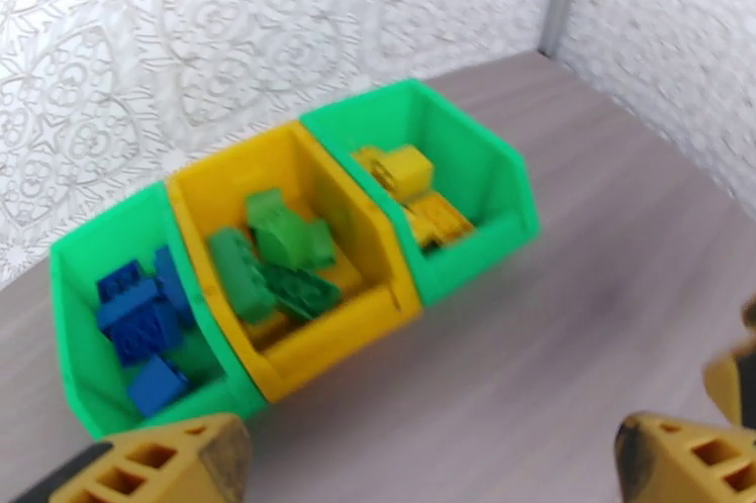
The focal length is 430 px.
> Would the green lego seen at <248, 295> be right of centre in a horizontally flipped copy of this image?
Yes.
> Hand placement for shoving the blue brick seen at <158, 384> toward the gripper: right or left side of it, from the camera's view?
Left.
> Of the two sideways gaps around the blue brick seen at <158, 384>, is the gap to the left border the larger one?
No.
